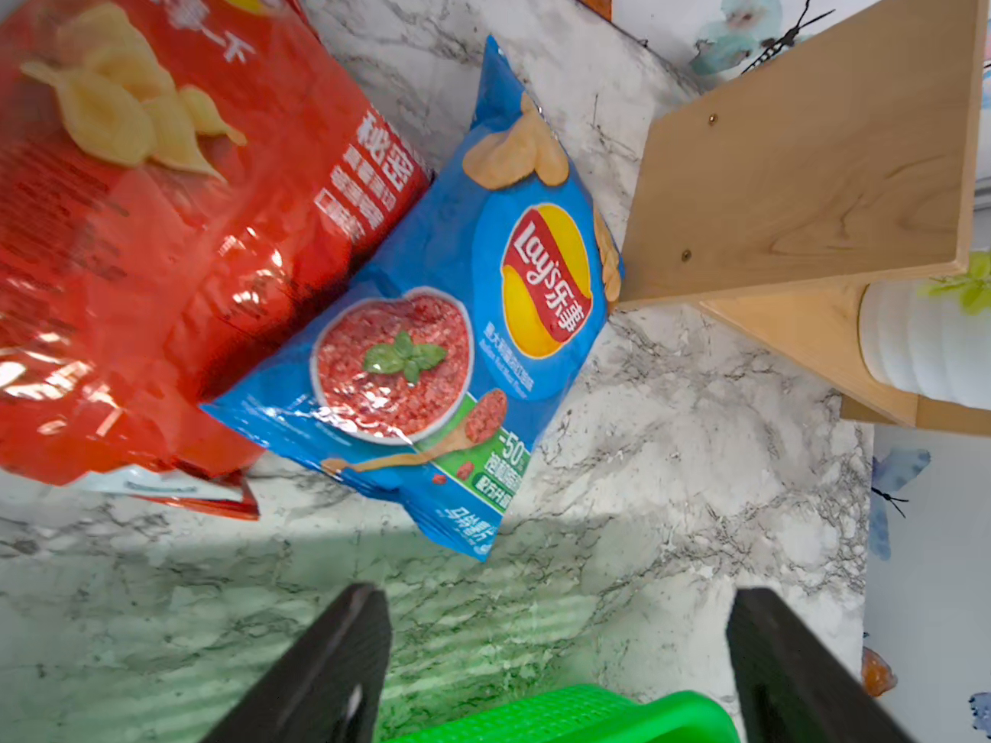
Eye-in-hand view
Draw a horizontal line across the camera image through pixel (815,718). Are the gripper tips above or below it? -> above
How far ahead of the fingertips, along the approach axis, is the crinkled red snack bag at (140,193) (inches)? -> 4
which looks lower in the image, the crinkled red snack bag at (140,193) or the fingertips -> the fingertips
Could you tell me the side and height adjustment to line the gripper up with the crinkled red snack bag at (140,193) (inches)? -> left 5 and up 2
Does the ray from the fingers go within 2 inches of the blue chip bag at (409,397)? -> no
